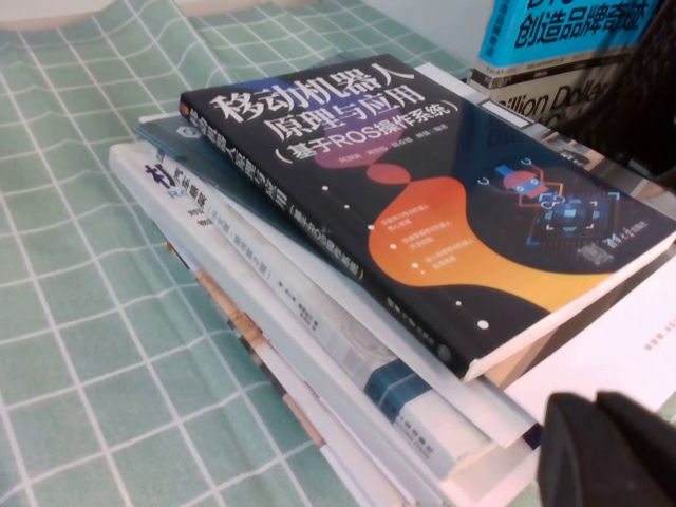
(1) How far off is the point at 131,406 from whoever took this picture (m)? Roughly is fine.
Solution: It's 0.36 m away.
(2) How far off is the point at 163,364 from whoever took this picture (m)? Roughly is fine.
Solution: It's 0.39 m away.
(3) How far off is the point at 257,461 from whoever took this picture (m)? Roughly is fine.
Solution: It's 0.35 m away.
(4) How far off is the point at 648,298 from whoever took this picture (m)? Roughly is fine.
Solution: It's 0.31 m away.
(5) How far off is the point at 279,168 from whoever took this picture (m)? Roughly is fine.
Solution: It's 0.33 m away.
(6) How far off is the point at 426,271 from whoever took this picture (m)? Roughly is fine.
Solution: It's 0.28 m away.
